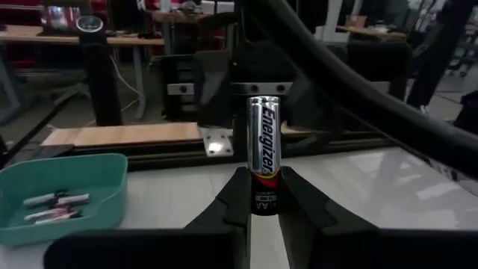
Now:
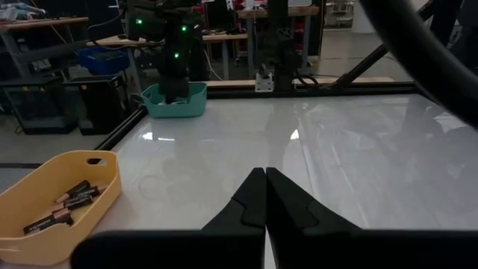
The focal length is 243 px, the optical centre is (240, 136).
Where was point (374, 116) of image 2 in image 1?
[381, 197]
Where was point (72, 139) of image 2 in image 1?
out of view
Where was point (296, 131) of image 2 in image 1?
hidden
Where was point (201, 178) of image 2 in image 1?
out of view
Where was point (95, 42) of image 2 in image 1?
out of view
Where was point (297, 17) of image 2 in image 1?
[218, 25]
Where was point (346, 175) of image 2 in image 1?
out of view
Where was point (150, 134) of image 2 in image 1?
out of view
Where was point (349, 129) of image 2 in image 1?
hidden
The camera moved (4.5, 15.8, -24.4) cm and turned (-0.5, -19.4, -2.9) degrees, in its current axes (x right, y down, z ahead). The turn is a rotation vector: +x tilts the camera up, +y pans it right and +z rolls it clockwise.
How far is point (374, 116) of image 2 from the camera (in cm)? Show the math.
Match in image 1: (381, 197)
Lens distortion: small
With the camera's turn undone = (381, 197) rotated by (0.5, 19.4, 2.9) degrees = (519, 226)
Disparity in x = 519 - 374 = 145 px
Pixels from centre = 519 - 240 = 279 px
Depth = (focal length × move right - pixels from centre × move ahead) / disparity = (243 × 4.5 - 279 × (-24.4)) / 145 = (1093.5 - (-6807.6)) / 145 = 7901.1 / 145 = 54.5 cm
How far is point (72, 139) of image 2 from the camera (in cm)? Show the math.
Match in image 1: out of view, so can't triangulate
Depth by eye ≈ 233.4 cm
